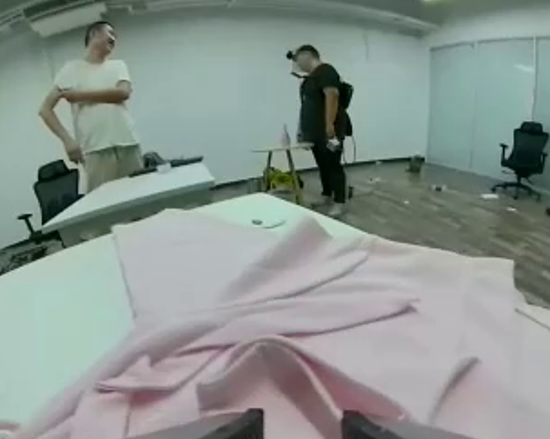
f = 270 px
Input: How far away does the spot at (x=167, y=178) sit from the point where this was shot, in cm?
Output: about 113.1 cm
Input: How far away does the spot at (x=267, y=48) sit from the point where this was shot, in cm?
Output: about 410.3 cm
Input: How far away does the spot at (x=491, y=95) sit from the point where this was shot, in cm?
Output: about 372.1 cm
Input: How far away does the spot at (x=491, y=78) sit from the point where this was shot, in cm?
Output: about 366.8 cm
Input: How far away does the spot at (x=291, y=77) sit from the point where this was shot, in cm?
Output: about 430.9 cm
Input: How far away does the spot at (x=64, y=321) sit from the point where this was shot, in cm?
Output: about 22.0 cm
